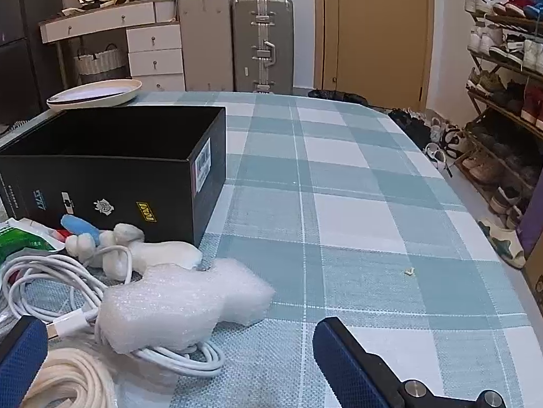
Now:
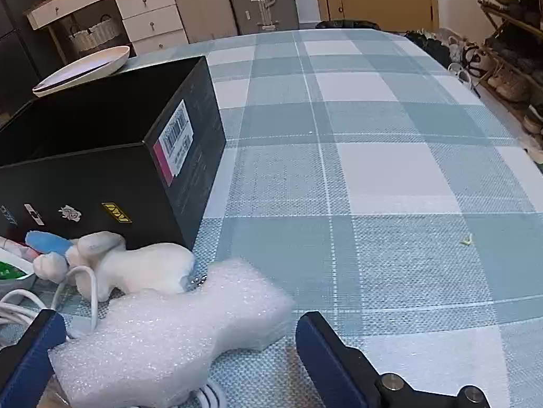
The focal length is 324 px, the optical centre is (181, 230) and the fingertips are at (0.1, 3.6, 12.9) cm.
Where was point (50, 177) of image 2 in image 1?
[94, 172]
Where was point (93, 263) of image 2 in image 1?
[121, 246]
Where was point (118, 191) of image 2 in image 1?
[153, 194]
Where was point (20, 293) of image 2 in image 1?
[55, 259]
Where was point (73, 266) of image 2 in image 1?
[104, 246]
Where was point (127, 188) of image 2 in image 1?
[162, 193]
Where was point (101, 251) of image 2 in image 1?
[130, 239]
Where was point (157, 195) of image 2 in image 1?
[184, 203]
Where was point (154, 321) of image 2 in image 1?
[182, 282]
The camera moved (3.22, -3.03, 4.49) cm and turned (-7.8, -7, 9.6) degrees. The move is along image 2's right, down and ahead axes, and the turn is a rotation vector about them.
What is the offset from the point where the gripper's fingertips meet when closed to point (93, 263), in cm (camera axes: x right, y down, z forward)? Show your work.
Match in image 1: (121, 246)
Lens distortion: small
Without the rotation = (121, 246) rotated by (7.8, 7, -9.6) degrees = (161, 208)
Parallax in x = 161 − 93 = 68 px
Pixels from centre = 161 − 181 = -20 px
Depth = (focal length × move right − pixels from centre × move ahead) ÷ parallax = (324 × 3.22 − (-20) × 4.49) ÷ 68 = (1043.28 − (-89.8)) ÷ 68 = 1133.08 ÷ 68 = 16.7 cm
Right of the camera = (x − centre x) × depth ÷ focal length = (93 − 181) × 16.7 ÷ 324 = -4.5 cm
Down from the camera = (y − centre y) × depth ÷ focal length = (263 − 230) × 16.7 ÷ 324 = 1.7 cm
Offset = (right, down, depth) − fingertips = (-4.5, 1.7, 16.7) − (0.1, 3.6, 12.9) = (-4.6, -1.9, 3.8) cm
Between the fingers? no
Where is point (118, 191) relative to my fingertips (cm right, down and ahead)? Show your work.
Match in image 1: (153, 194)
Lens distortion: small
Without the rotation = (153, 194) rotated by (7.8, 7, -9.6) degrees = (183, 151)
Parallax in x = 183 − 118 = 65 px
Pixels from centre = 183 − 181 = 2 px
Depth = (focal length × move right − pixels from centre × move ahead) ÷ parallax = (324 × 3.22 − 2 × 4.49) ÷ 65 = (1043.28 − 8.98) ÷ 65 = 1034.3 ÷ 65 = 15.9 cm
Right of the camera = (x − centre x) × depth ÷ focal length = (118 − 181) × 15.9 ÷ 324 = -3.1 cm
Down from the camera = (y − centre y) × depth ÷ focal length = (191 − 230) × 15.9 ÷ 324 = -1.9 cm
Offset = (right, down, depth) − fingertips = (-3.1, -1.9, 15.9) − (0.1, 3.6, 12.9) = (-3.2, -5.5, 3.0) cm
Between the fingers? no
